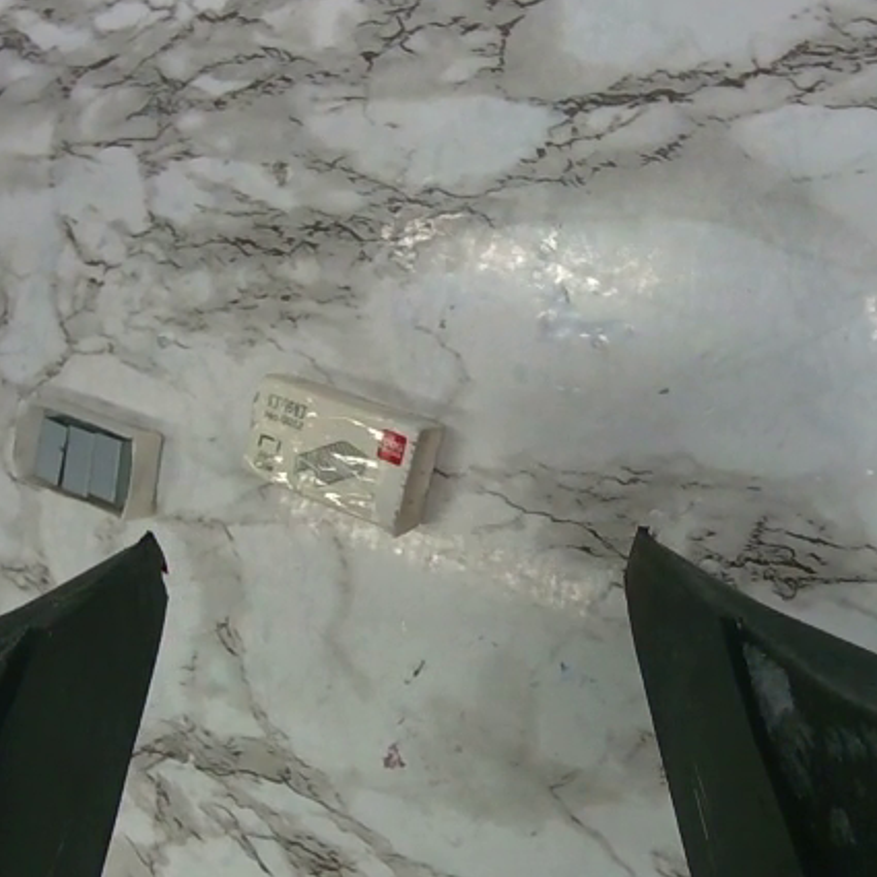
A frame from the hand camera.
Question: Tell me if the tool tip is pointed at the small white box @ [353, 452] with no more than 0.024 m of miss. Write 1 for yes and 0 for no.
Answer: 0

Question: How far should I advance the hand so its fingertips are level with the small white box @ [353, 452]? (Unit: meters) Round it.
Answer: That'd be 0.07 m.

